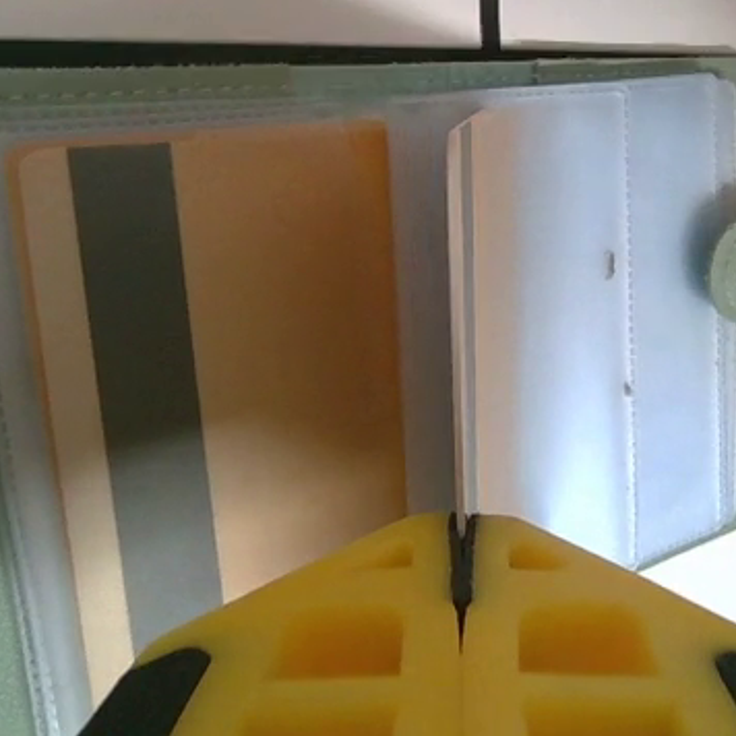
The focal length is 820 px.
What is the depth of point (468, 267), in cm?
13.6
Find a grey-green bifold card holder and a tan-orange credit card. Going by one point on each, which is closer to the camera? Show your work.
Grey-green bifold card holder: pixel (581, 282), depth ≈ 14.8 cm
Tan-orange credit card: pixel (209, 271), depth ≈ 11.4 cm
Compare the depths: 11.4 < 14.8
Answer: tan-orange credit card
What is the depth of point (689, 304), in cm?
16.2
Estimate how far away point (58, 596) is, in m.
0.111
